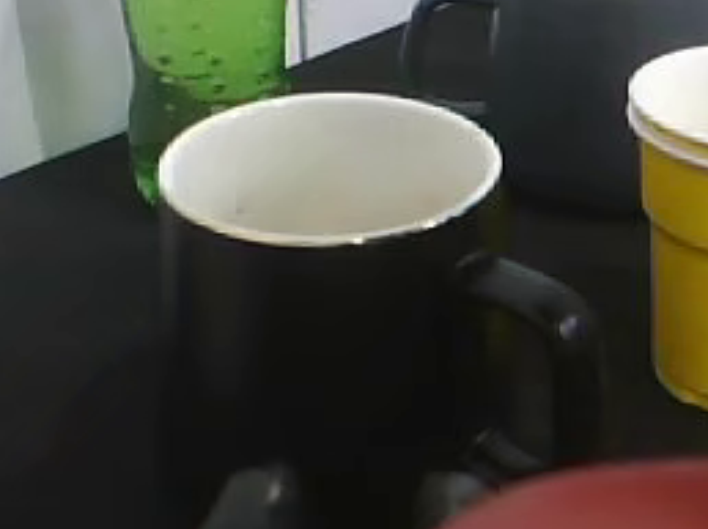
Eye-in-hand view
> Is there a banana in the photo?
No, there's no banana.
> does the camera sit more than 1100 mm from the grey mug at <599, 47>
no
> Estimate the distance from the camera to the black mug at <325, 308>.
287 mm from the camera.
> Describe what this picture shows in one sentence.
A black mug with a white interior stands on a dark surface, with a green bottle and a dark container with a handle behind it, a yellow cup to the right and a red object in the lower right corner.
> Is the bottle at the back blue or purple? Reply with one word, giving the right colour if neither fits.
Green
